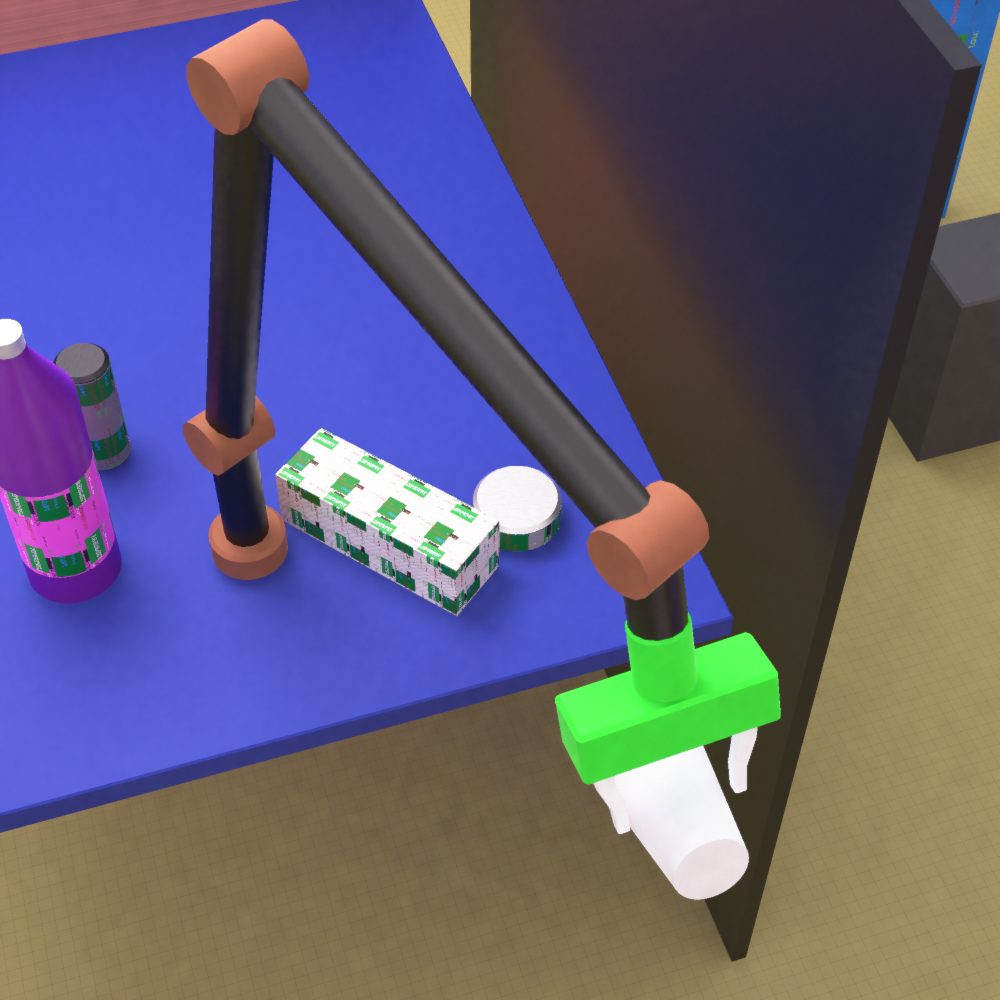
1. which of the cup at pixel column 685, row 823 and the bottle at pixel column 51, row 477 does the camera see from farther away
the bottle
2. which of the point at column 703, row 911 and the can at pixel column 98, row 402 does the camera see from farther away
the point at column 703, row 911
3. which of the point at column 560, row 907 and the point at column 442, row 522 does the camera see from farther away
the point at column 560, row 907
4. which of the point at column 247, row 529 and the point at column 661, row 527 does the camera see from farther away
the point at column 247, row 529
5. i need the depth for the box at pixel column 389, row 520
157 centimeters
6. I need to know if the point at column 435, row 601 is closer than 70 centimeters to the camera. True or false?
false
